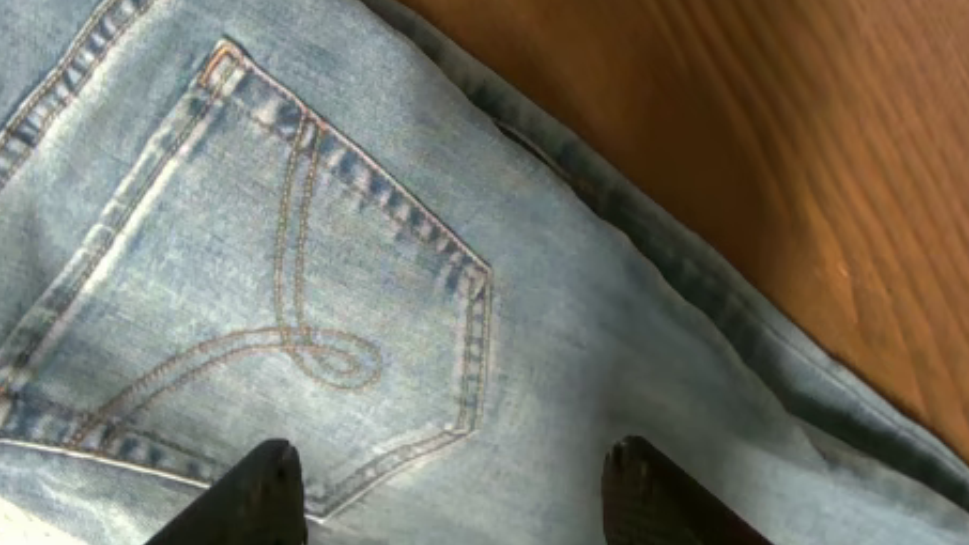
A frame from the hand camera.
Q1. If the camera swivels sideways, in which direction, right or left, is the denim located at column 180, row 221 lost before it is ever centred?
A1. Right.

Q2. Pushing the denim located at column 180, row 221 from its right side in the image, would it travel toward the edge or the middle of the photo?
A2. The edge.

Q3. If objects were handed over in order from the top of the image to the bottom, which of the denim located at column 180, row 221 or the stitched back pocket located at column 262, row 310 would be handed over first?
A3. The denim.

